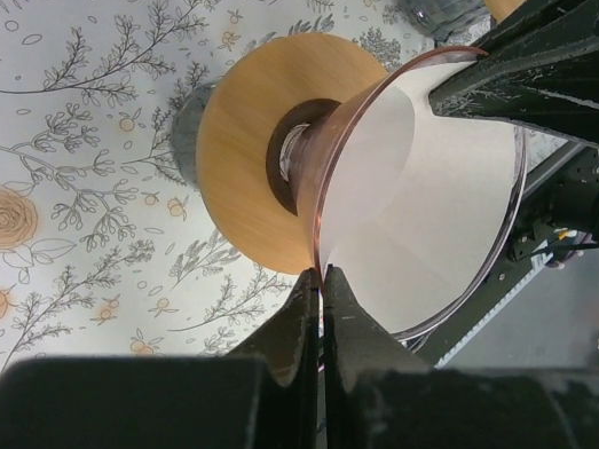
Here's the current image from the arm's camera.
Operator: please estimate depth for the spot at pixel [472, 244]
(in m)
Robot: 0.193m
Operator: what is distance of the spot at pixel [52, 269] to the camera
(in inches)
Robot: 12.2in
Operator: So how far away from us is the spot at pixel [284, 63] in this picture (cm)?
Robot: 20.3cm
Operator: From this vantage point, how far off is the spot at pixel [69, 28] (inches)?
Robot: 11.1in
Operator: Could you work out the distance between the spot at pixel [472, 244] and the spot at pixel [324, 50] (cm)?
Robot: 11.3cm
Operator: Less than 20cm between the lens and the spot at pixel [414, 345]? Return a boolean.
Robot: false
